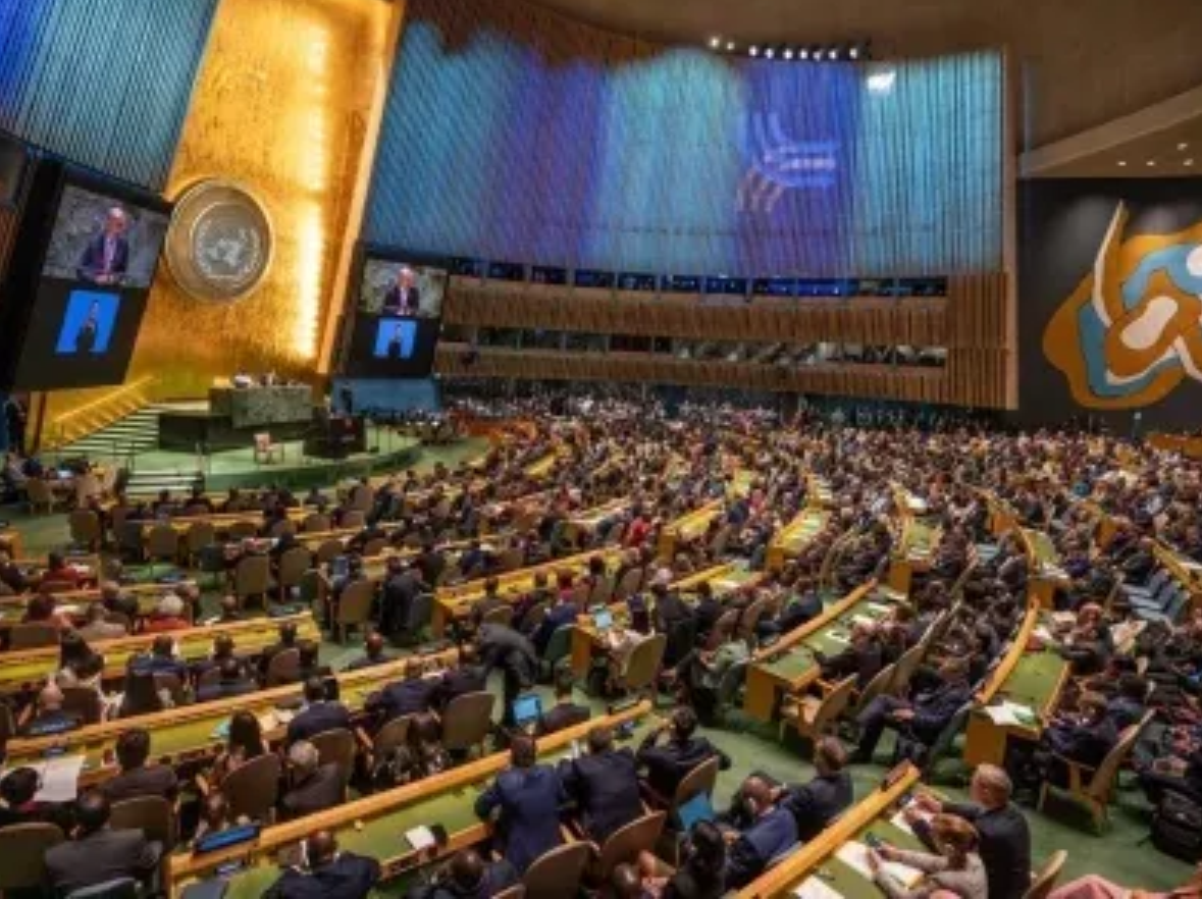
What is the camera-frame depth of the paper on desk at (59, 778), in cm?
497.7
